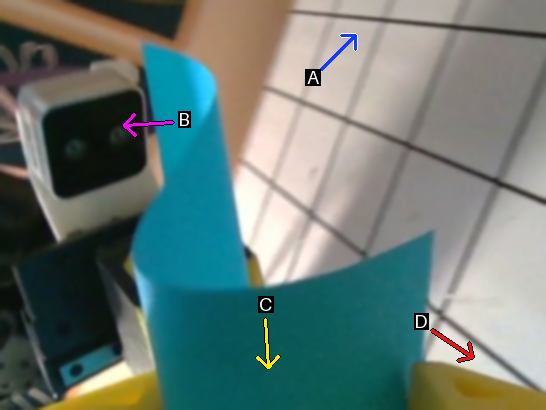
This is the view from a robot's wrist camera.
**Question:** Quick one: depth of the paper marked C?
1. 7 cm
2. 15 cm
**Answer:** 1

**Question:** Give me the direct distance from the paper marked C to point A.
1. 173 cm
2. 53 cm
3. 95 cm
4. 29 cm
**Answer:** 2

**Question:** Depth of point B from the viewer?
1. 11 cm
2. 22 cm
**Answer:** 2

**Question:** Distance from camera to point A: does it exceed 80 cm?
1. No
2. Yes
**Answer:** 1

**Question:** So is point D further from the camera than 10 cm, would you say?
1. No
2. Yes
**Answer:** 2

